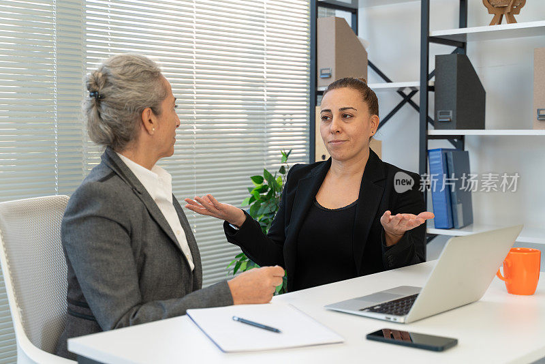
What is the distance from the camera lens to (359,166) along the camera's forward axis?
2.11 metres

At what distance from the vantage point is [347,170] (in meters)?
2.11

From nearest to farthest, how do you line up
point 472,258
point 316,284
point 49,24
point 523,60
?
point 472,258 → point 316,284 → point 49,24 → point 523,60

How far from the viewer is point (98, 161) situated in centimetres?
277

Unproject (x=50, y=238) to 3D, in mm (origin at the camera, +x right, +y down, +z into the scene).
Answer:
(-562, 144, 1482)

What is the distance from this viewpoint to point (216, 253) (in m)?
3.38

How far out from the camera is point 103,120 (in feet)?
4.70

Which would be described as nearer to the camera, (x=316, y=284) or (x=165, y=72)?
(x=316, y=284)

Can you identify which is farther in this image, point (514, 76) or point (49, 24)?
point (514, 76)

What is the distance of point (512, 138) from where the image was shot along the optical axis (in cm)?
308

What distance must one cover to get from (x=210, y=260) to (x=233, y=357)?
2387 millimetres

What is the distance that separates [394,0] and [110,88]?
8.00 ft

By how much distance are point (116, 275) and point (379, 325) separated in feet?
1.81

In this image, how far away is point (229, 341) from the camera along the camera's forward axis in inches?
40.4

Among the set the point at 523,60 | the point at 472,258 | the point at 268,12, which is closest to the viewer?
the point at 472,258

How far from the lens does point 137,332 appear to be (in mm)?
1096

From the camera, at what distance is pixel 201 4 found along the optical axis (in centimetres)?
324

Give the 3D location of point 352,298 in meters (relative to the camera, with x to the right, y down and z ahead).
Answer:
(0.19, 0.28, 1.42)

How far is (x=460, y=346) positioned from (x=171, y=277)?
68 centimetres

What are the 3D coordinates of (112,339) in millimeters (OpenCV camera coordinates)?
(-288, 285, 1059)

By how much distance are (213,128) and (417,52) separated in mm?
1286

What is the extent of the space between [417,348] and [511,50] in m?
2.45

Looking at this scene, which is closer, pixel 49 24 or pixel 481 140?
pixel 49 24
